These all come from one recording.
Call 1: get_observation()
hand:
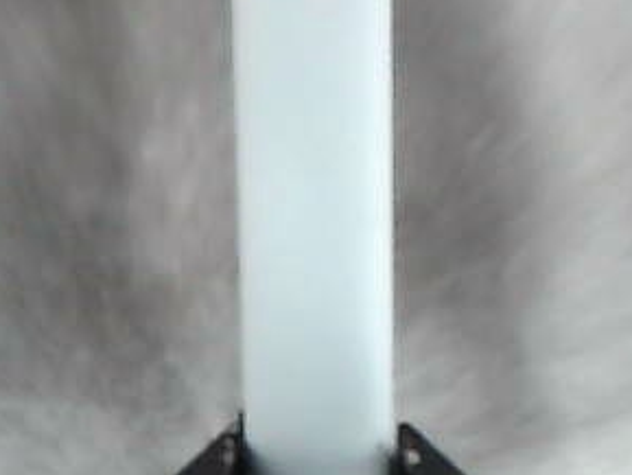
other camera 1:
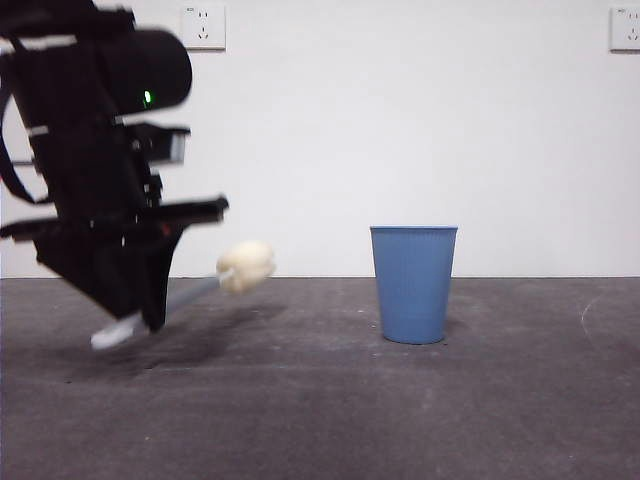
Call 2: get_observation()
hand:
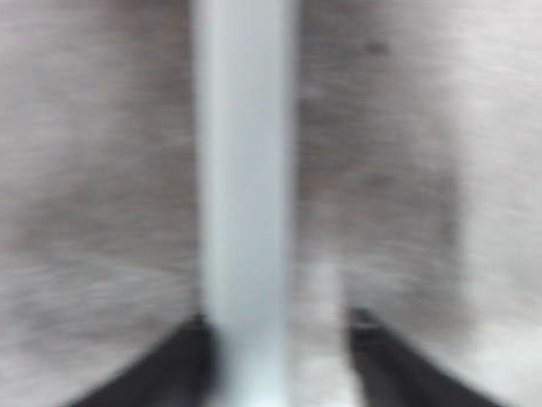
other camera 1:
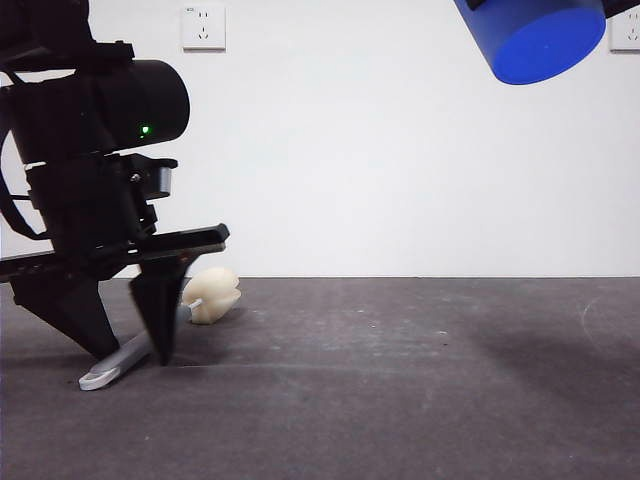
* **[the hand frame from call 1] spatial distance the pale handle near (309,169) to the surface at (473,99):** 0.062 m.
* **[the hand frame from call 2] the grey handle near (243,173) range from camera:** 0.116 m.
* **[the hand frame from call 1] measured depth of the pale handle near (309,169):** 0.110 m.
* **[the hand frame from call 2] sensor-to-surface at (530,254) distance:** 0.143 m.
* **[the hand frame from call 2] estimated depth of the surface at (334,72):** 0.137 m.
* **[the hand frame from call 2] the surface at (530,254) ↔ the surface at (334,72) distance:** 0.073 m.
